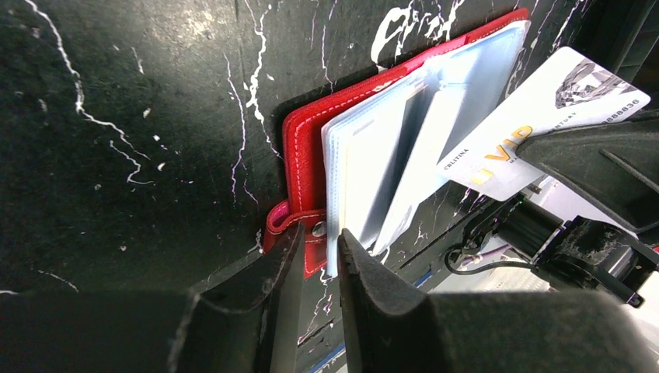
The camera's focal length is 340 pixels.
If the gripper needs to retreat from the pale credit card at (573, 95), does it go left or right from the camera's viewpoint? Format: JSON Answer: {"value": "left"}
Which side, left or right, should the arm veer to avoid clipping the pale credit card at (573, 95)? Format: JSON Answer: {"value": "left"}
